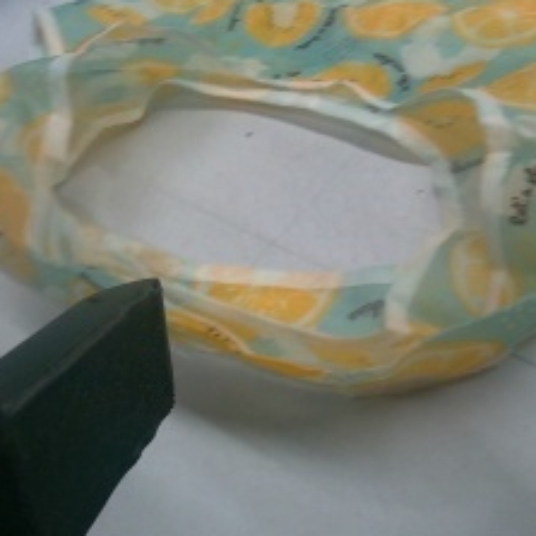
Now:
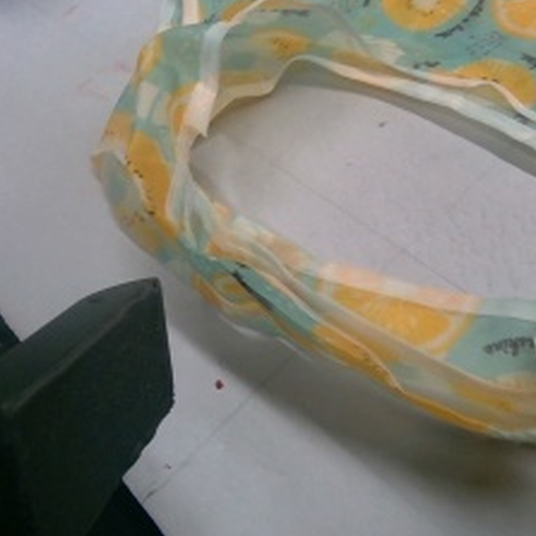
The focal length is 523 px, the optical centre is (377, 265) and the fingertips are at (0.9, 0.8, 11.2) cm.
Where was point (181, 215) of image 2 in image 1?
[46, 240]
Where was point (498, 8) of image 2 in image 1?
[349, 16]
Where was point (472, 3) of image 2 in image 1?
[325, 15]
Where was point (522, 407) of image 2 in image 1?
[374, 357]
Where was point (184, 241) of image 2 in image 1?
[51, 264]
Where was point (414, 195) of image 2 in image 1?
[281, 193]
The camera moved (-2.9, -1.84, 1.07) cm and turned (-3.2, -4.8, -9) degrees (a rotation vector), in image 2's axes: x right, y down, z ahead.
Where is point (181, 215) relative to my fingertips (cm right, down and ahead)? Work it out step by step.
In image 1: (46, 240)
Lens distortion: small
With the camera's turn undone = (46, 240) rotated by (3.2, 4.8, 9) degrees = (112, 166)
Parallax in x = 112 - 181 = -69 px
Pixels from centre = 112 - 377 = -265 px
Depth = (focal length · move right - pixels from centre · move ahead) / parallax = (523 · (-2.9) - (-265) · 1.07) / (-69) = (-1516.7 - (-283.55)) / (-69) = -1233.15 / (-69) = 17.9 cm
Right of the camera = (x - centre x) · depth / focal length = (181 - 377) · 17.9 / 523 = -6.7 cm
Down from the camera = (y - centre y) · depth / focal length = (215 - 265) · 17.9 / 523 = -1.7 cm
From the fingertips = (right, down, depth) - fingertips = (-6.7, -1.7, 17.9) - (0.9, 0.8, 11.2) = (-7.6, -2.5, 6.7) cm
Between the fingers? no
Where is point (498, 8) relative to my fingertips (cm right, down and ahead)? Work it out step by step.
In image 1: (349, 16)
Lens distortion: small
With the camera's turn undone = (349, 16) rotated by (3.2, 4.8, 9) degrees = (435, -19)
Parallax in x = 435 - 498 = -63 px
Pixels from centre = 435 - 377 = 58 px
Depth = (focal length · move right - pixels from centre · move ahead) / parallax = (523 · (-2.9) - 58 · 1.07) / (-63) = (-1516.7 - 62.06) / (-63) = -1578.76 / (-63) = 25.1 cm
Right of the camera = (x - centre x) · depth / focal length = (498 - 377) · 25.1 / 523 = 5.8 cm
Down from the camera = (y - centre y) · depth / focal length = (8 - 265) · 25.1 / 523 = -12.3 cm
From the fingertips = (right, down, depth) - fingertips = (5.8, -12.3, 25.1) - (0.9, 0.8, 11.2) = (4.9, -13.1, 13.9) cm
Between the fingers? no
